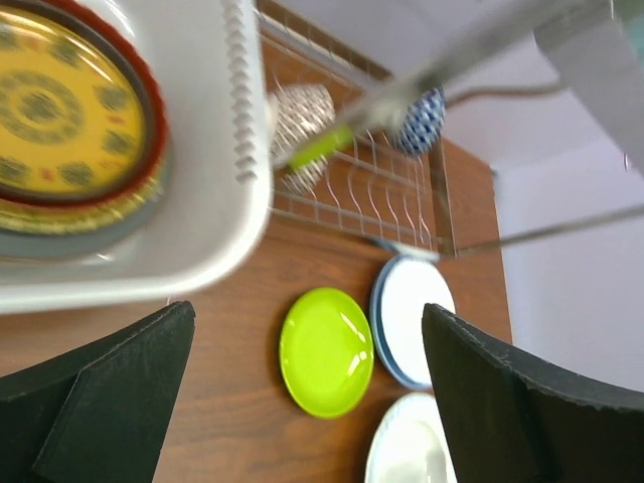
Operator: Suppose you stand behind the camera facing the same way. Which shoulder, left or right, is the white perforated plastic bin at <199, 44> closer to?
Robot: left
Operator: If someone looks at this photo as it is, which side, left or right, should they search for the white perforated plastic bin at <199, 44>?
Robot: left
